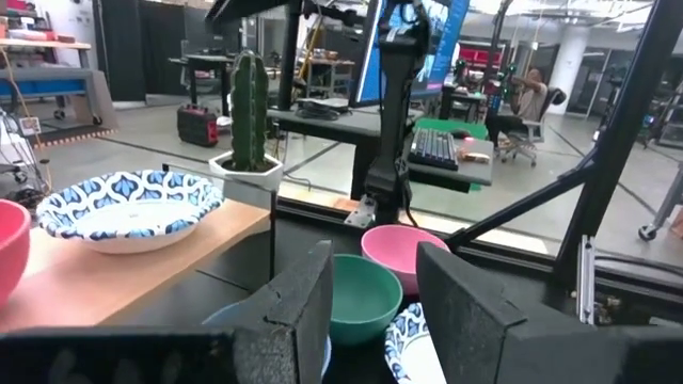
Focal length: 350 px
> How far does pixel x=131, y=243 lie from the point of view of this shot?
32.9 centimetres
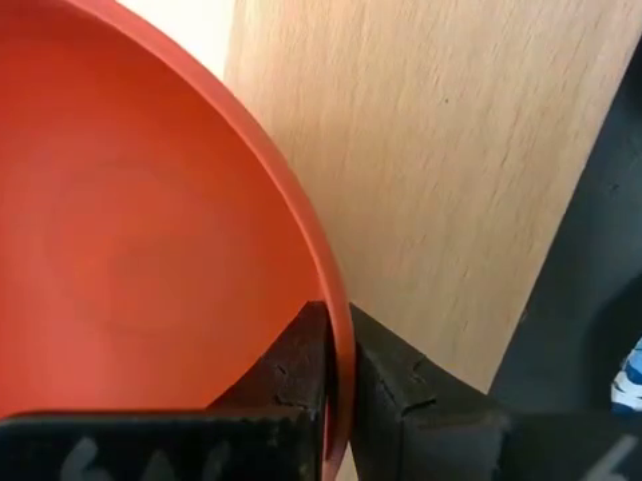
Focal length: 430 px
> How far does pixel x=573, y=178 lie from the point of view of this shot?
10.9 centimetres
